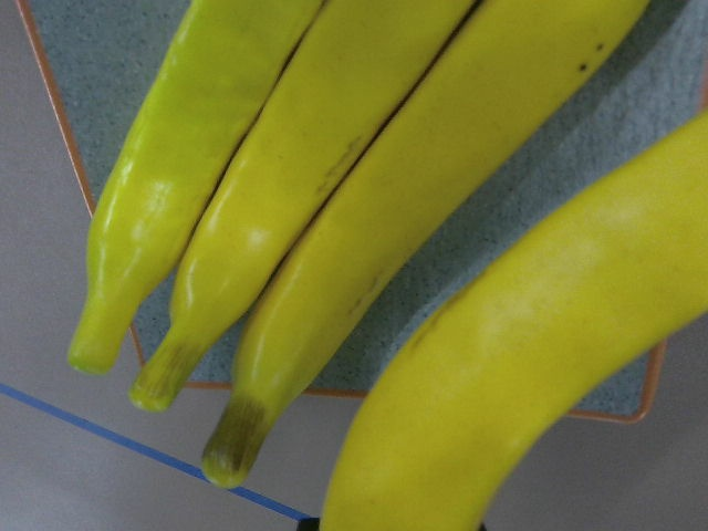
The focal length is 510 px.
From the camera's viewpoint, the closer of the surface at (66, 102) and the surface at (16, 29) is the surface at (66, 102).
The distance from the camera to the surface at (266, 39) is 6.1 inches.
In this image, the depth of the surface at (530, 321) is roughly 4.1 inches.
